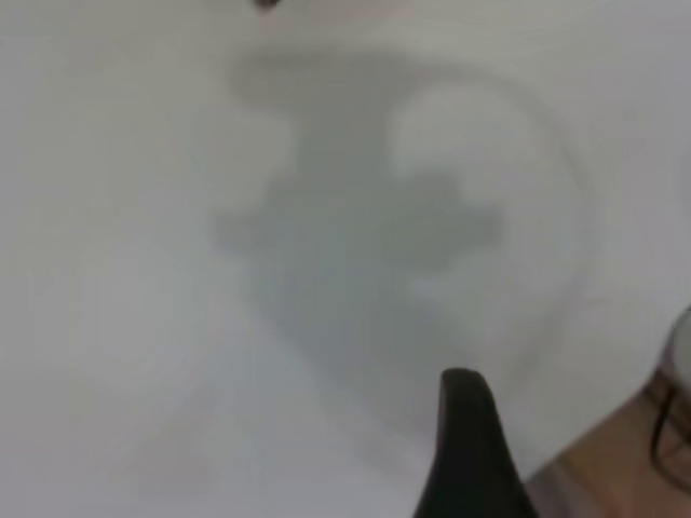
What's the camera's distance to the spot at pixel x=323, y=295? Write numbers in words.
sixteen inches
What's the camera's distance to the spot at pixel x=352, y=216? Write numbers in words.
fifteen inches
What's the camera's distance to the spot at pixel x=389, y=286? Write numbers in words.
sixteen inches
